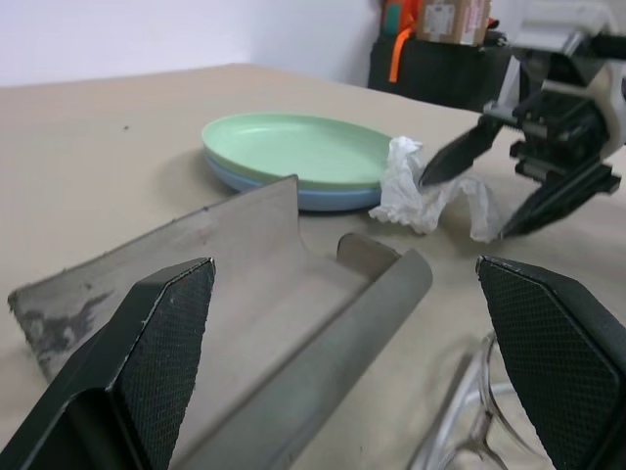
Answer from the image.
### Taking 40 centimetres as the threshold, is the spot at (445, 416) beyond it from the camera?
No

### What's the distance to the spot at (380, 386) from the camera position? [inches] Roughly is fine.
Close to 7 inches.

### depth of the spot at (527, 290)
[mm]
The camera is 79 millimetres from the spot at (527, 290).

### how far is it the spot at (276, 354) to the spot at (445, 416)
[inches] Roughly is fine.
Best guess: 3 inches.

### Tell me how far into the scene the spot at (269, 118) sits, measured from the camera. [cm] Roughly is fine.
41 centimetres, roughly.

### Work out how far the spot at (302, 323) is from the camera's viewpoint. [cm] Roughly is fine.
The depth is 20 centimetres.

